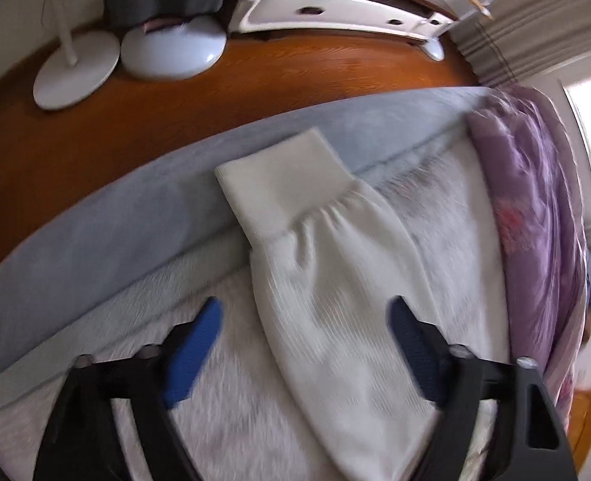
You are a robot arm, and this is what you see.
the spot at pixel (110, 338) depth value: 13.1 centimetres.
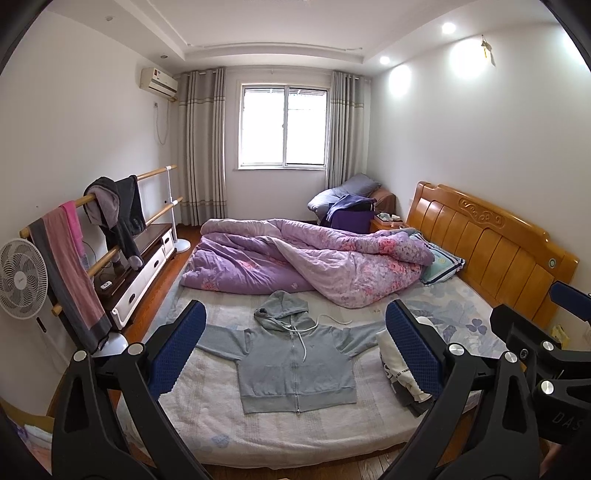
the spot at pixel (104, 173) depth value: 141.2 centimetres.
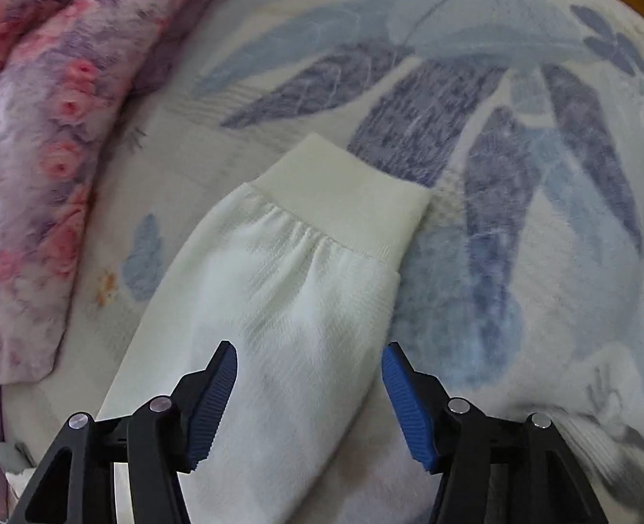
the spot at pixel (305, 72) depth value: 23.3 centimetres.
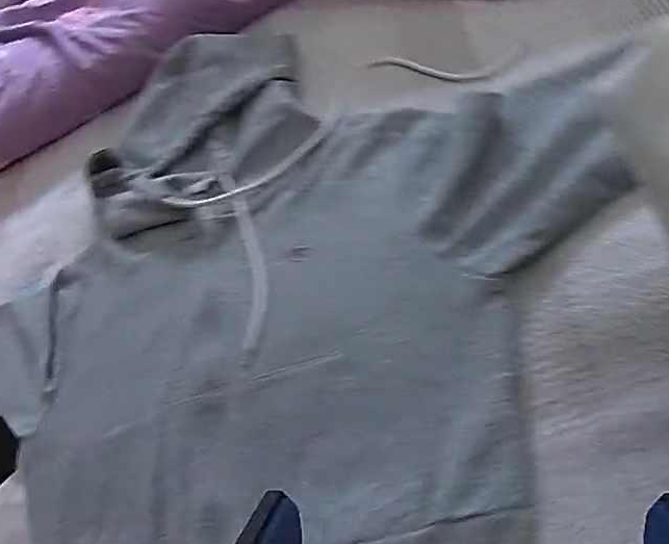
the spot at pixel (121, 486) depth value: 41.8 centimetres.
